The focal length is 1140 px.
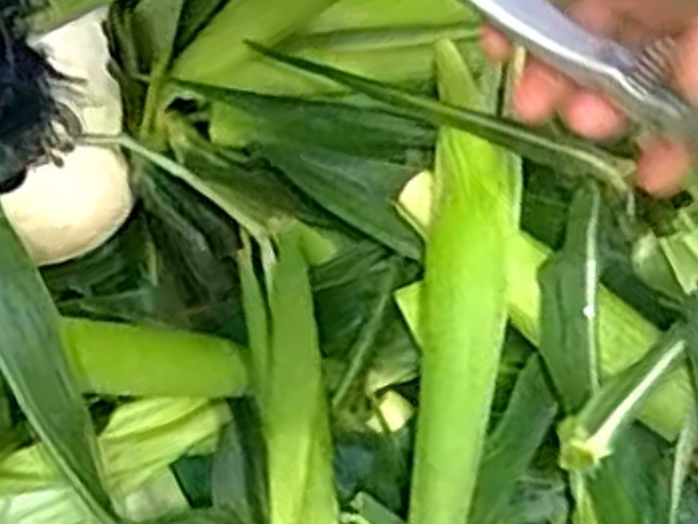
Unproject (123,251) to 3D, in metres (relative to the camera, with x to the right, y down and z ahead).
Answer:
(-0.108, -0.006, 0.576)

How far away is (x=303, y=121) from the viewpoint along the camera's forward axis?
0.511 m

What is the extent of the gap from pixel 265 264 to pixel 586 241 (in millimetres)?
146

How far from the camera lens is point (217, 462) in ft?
1.788

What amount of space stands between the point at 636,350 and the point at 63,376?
23.8cm

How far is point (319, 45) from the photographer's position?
20.95 inches

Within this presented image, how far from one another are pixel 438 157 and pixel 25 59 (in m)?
0.177

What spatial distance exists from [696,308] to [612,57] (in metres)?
0.108

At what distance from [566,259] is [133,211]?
0.215 m

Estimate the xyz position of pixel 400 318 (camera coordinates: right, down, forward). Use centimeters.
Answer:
(2.4, 2.4, 50.9)

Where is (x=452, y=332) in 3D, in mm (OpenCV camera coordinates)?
(41, 27, 445)

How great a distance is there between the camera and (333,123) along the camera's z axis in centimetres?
51.0

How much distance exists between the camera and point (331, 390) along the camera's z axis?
1.697 ft

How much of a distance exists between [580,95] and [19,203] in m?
0.256

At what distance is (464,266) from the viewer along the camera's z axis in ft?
1.477

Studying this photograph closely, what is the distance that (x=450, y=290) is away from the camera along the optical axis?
0.450 m

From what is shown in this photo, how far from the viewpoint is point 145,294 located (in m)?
0.554

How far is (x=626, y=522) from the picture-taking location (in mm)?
474
